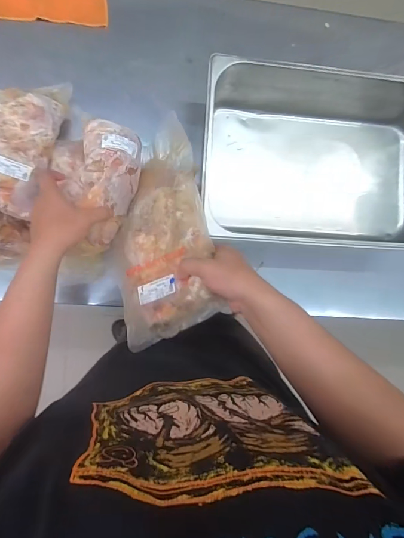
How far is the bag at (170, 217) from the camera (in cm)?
56.6
